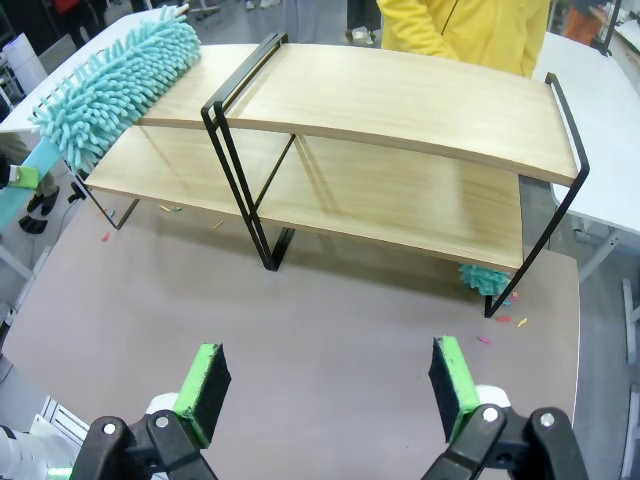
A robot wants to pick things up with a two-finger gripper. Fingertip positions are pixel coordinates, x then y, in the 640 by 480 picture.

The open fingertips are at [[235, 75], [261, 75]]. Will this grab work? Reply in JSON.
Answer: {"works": true}

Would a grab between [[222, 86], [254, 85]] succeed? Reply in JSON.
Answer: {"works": true}

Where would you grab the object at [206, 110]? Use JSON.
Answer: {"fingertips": [[224, 76], [268, 79]]}

